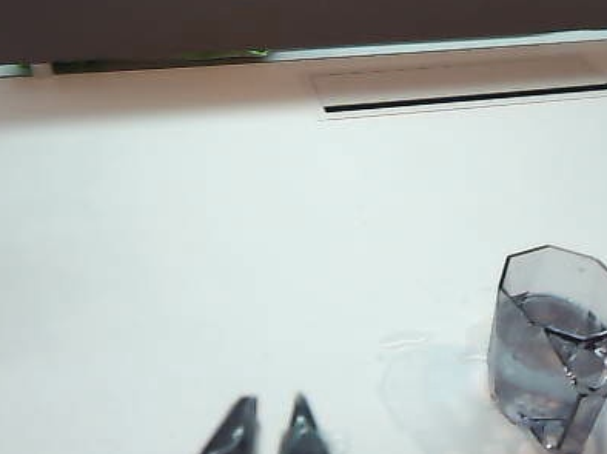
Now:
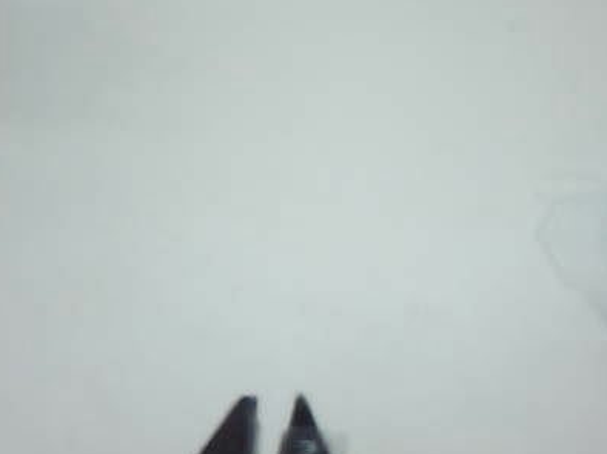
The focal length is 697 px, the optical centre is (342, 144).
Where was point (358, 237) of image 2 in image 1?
hidden
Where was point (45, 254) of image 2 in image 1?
out of view
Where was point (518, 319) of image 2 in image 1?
out of view
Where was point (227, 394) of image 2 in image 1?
out of view
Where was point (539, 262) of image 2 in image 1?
[380, 413]
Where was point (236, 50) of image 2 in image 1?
[147, 264]
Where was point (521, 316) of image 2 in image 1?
out of view
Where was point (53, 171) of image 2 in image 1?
[16, 401]
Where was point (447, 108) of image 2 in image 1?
[313, 291]
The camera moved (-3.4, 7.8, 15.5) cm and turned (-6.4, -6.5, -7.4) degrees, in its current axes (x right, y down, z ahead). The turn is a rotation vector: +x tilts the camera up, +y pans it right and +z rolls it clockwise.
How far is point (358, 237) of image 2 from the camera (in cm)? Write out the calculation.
Match in image 1: hidden, so can't triangulate
Depth by eye ≈ 33.8 cm
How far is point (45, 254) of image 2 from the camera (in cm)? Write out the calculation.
Match in image 1: out of view, so can't triangulate
Depth by eye ≈ 31.6 cm
